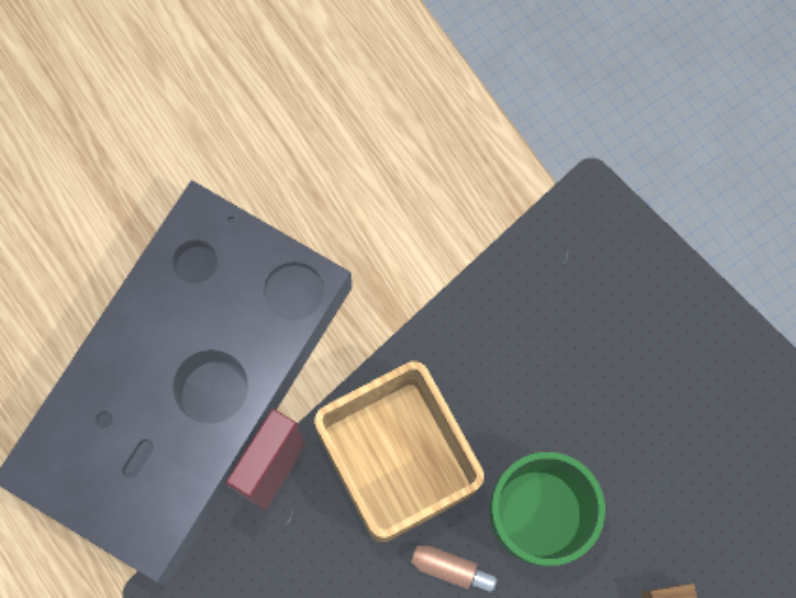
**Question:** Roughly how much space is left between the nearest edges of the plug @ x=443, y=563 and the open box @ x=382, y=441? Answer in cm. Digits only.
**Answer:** 1

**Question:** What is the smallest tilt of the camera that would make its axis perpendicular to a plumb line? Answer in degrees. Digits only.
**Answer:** 76

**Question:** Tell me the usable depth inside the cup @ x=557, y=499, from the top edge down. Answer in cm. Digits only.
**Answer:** 4

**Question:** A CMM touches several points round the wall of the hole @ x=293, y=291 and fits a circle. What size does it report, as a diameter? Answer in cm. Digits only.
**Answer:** 4

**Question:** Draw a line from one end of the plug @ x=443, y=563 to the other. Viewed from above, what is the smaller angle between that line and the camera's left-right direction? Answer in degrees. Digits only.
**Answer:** 21

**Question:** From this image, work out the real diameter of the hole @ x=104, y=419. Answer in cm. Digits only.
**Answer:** 1

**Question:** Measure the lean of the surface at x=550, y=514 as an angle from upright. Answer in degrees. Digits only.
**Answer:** 90

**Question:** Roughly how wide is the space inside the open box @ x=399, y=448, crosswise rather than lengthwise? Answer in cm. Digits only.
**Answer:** 6

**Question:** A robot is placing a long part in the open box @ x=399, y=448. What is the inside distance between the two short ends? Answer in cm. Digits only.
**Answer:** 7

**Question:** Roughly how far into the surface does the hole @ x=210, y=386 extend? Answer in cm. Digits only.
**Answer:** 3

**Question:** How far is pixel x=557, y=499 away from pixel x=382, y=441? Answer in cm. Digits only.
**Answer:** 11

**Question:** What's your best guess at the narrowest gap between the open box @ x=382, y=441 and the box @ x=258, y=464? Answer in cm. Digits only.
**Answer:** 1

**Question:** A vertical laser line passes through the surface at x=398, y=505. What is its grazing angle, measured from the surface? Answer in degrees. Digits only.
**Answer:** 90

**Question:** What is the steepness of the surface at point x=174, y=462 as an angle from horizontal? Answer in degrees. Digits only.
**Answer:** 0

